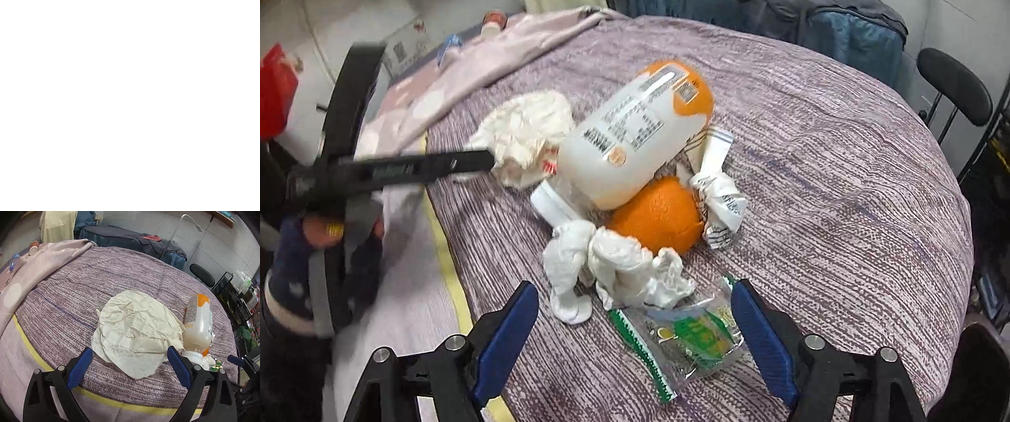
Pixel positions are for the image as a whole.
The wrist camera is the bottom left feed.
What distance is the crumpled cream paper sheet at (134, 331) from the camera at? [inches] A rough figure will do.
5

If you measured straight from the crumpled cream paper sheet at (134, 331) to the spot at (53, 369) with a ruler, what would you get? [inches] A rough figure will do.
5

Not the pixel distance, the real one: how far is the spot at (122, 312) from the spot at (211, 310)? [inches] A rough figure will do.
7

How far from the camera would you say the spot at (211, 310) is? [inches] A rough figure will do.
6

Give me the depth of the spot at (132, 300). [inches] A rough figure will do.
6

